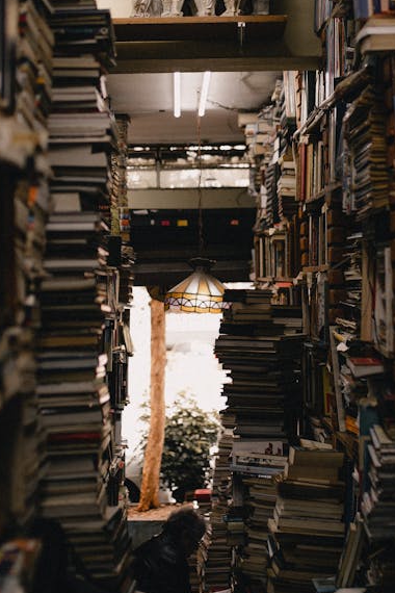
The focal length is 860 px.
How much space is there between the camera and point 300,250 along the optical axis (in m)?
5.61

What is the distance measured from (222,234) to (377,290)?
7475mm

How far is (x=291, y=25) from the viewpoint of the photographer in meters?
4.87

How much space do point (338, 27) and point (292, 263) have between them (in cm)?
233

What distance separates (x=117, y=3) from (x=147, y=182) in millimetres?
5019

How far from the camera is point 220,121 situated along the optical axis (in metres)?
8.26

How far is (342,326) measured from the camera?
381cm

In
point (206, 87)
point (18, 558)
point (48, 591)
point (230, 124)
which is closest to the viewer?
point (18, 558)

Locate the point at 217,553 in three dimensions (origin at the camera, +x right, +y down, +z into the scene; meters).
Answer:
(0.15, 1.82, 6.33)

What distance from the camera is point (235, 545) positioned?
4685mm

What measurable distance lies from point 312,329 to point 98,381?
231cm

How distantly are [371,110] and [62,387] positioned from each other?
1383 millimetres

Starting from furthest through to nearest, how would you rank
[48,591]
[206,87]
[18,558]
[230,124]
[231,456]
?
[230,124], [206,87], [231,456], [48,591], [18,558]

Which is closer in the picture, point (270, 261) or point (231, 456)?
point (231, 456)

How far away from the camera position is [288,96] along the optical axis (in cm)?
592

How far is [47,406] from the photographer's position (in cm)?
263

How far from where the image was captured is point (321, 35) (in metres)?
4.71

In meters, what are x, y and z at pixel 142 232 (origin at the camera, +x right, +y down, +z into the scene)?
(-0.66, -0.78, 10.34)

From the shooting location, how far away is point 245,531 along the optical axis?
15.0 feet

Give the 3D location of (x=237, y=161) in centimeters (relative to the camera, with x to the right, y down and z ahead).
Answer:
(47, -157, 987)

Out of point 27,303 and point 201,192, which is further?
point 201,192

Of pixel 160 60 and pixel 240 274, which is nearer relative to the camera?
pixel 160 60

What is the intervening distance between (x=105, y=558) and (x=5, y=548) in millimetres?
886
